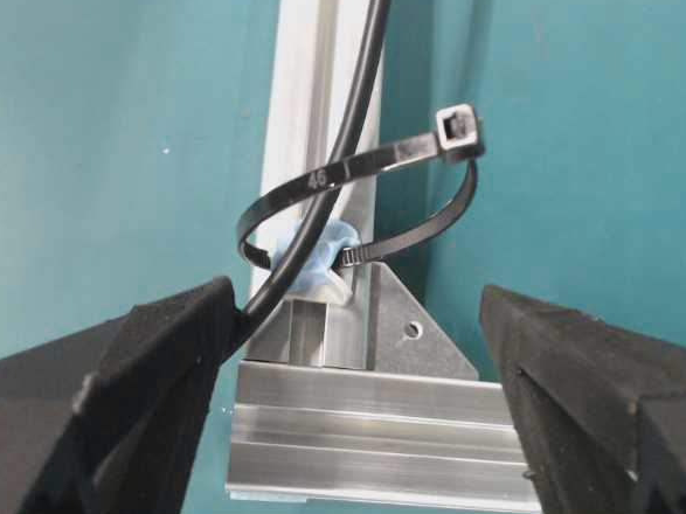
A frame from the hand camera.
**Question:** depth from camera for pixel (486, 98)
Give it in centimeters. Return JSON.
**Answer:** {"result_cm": 23.5}

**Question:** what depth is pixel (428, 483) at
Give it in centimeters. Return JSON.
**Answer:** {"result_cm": 17.0}

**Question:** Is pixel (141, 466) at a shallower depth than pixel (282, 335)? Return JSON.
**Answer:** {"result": true}

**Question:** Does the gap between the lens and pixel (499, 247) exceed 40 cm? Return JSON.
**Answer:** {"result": false}

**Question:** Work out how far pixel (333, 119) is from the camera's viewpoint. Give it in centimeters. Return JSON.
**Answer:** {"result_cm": 19.4}

